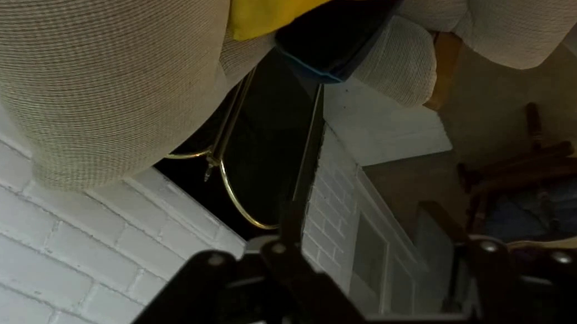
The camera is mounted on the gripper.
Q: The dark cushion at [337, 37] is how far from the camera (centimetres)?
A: 64.4
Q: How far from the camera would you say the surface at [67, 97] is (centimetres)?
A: 43.8
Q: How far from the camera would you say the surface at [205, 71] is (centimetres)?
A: 54.8
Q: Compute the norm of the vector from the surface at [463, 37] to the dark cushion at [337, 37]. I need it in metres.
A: 0.384
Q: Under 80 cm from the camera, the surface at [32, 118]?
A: Yes.
